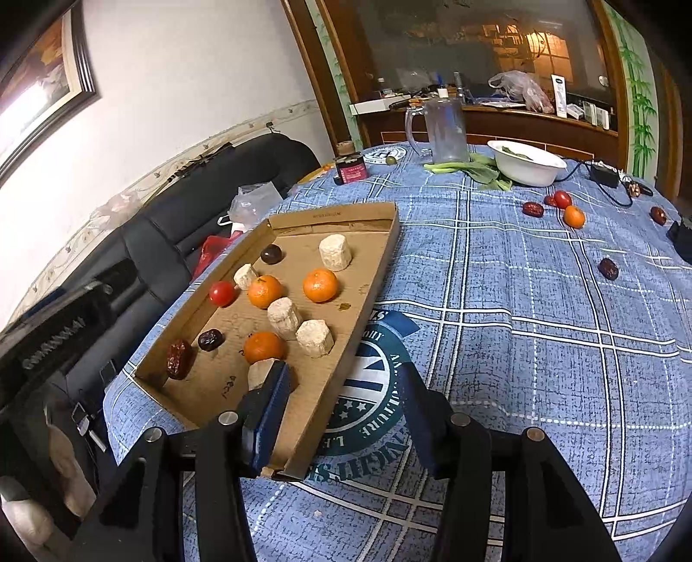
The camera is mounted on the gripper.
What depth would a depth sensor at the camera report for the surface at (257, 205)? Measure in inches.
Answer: 30.6 inches.
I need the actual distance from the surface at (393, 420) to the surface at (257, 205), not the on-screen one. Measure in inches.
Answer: 30.8 inches.
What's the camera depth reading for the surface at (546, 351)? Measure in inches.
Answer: 6.2 inches.
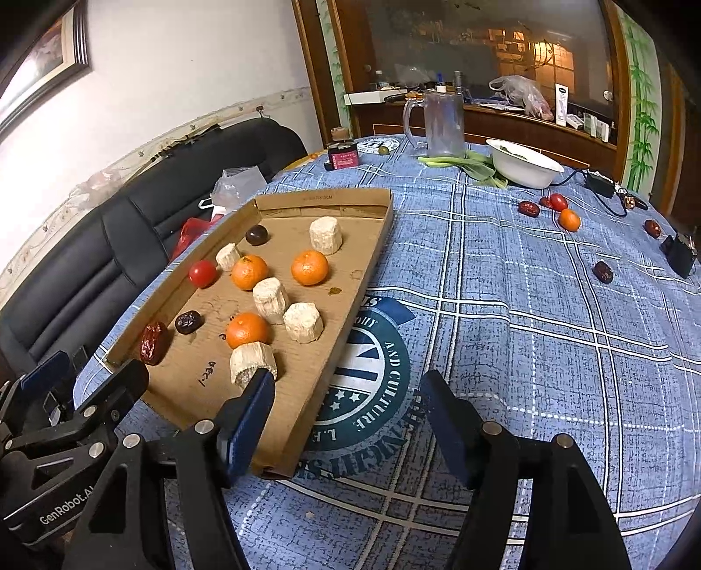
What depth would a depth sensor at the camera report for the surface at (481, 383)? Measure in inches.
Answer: 6.1 inches.
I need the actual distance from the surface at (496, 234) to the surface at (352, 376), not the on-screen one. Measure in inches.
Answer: 8.9 inches.
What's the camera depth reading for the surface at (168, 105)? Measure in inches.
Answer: 31.9 inches.
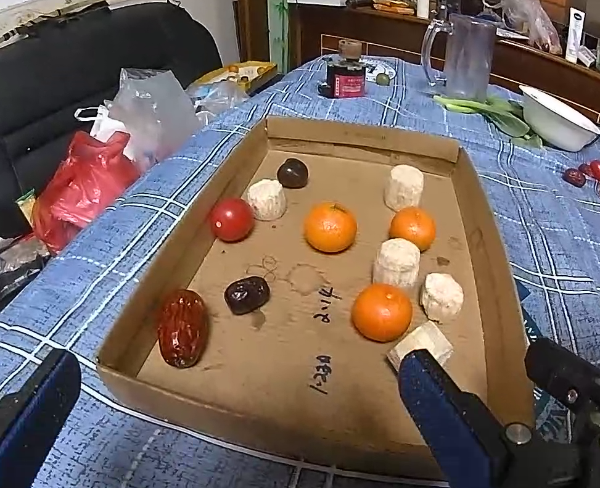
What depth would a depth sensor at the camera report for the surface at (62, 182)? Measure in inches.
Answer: 22.6 inches.
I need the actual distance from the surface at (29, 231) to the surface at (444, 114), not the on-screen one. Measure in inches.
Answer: 36.7 inches.
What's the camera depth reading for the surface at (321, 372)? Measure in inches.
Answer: 7.6 inches.
